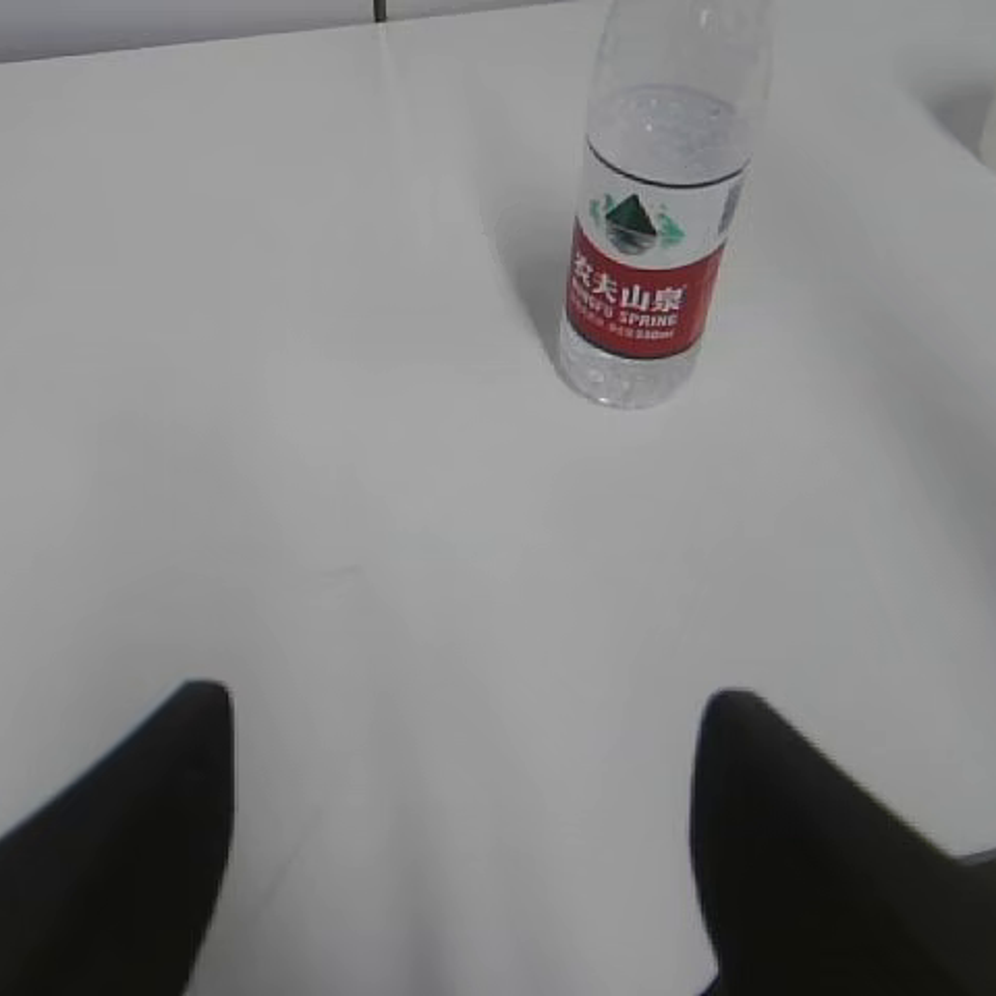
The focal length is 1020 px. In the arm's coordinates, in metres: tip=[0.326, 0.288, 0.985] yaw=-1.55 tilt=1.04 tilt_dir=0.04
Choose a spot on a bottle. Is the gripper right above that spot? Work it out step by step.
Bottle: at (677, 98)
Where the gripper would land: below the picture
Error right in the picture ≈ 0.065 m
Error up in the picture ≈ 0.253 m
Picture right, in the arm's axes = (cos(yaw), sin(yaw)) = (cos(-1.55), sin(-1.55)) = (0.021, -1.000)
Picture up, in the arm's axes = (-sin(yaw), cos(yaw)) = (1.000, 0.021)
Move = error right × picture right + error up × picture up = 0.065 × (0.021, -1.000) + 0.253 × (1.000, 0.021) = (0.254, -0.060) m
Target = tip + move = (0.326, 0.288) + (0.254, -0.060) = (0.580, 0.228) m
Distance to move = √(0.254² + (-0.060)²) = 0.261 m
Lined up (within 0.02 m)? 0.261 ≥ 0.02, so no
